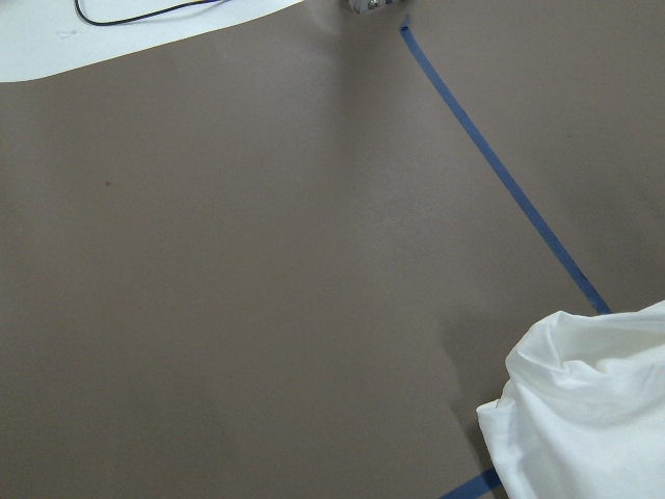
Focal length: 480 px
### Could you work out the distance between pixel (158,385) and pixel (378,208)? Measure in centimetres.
19.0 cm

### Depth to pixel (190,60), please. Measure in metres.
0.403 m

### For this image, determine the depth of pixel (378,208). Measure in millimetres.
356 mm

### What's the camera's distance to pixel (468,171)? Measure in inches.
14.8 in

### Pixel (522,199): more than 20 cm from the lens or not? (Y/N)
Y

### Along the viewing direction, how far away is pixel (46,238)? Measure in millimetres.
328 mm

